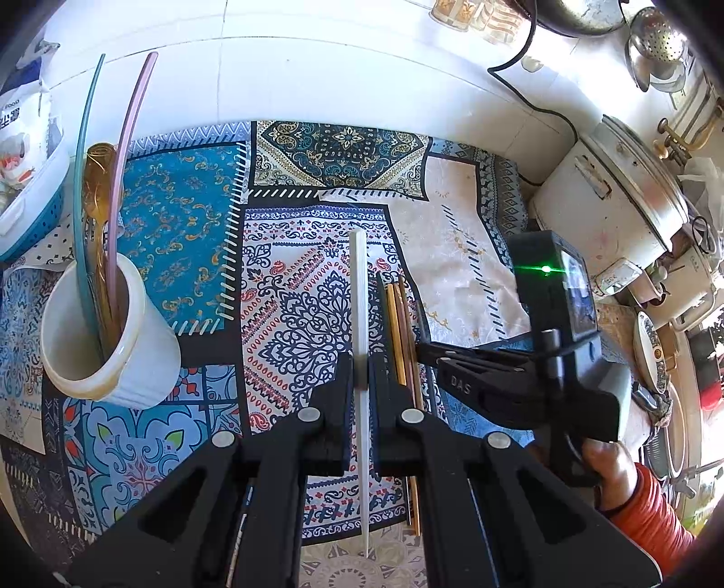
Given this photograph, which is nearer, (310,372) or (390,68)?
(310,372)

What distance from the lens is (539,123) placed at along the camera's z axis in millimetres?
326

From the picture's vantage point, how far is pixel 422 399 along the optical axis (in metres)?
0.221

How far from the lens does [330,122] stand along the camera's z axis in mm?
307

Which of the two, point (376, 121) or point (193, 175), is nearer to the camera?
point (193, 175)

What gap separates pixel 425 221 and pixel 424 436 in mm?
306

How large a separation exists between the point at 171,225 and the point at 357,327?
252 millimetres

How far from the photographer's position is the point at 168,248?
0.226 meters

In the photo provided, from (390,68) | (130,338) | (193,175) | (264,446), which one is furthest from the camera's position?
(193,175)

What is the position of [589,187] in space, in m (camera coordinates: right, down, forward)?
(0.324, -0.148, 0.277)

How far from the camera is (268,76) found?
0.231 m

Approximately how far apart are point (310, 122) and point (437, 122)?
17.3 centimetres

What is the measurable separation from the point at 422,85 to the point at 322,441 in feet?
1.227

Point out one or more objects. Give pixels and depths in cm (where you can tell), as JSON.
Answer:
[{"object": "white chopstick", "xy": [361, 289], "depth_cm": 10.9}, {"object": "orange sleeve", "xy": [652, 511]}, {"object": "pink stick", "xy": [125, 135]}, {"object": "teal stick", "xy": [79, 166]}, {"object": "patterned cloth", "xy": [190, 212], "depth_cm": 25.3}]

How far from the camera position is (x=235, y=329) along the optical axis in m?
0.212

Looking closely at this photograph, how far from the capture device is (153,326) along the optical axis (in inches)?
5.28

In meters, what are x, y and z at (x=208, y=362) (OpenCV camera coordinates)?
(-0.123, 0.057, 0.192)

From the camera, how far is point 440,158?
37.2 centimetres
